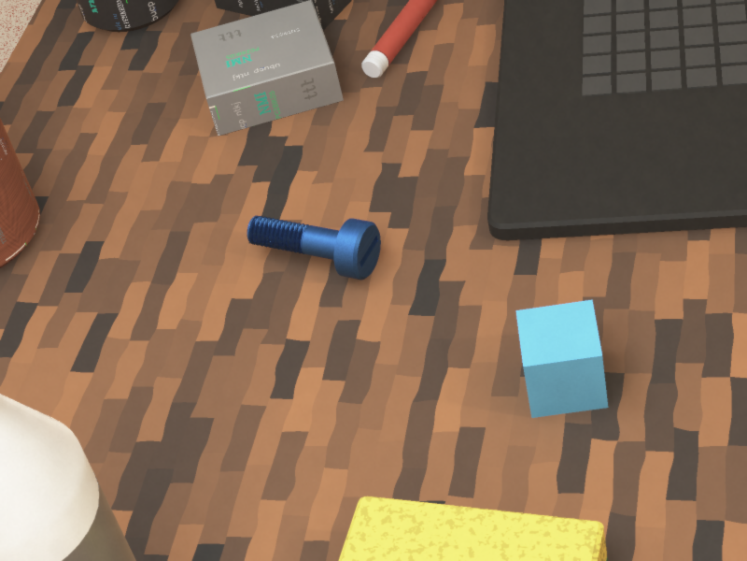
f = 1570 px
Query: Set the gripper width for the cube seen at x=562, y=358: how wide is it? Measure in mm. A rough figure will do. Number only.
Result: 35
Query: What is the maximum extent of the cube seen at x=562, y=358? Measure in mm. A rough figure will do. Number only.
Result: 50
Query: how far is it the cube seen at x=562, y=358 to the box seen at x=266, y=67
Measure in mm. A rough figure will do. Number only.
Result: 301
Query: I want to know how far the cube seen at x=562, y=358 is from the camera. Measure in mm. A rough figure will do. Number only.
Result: 701
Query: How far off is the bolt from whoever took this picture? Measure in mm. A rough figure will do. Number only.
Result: 806
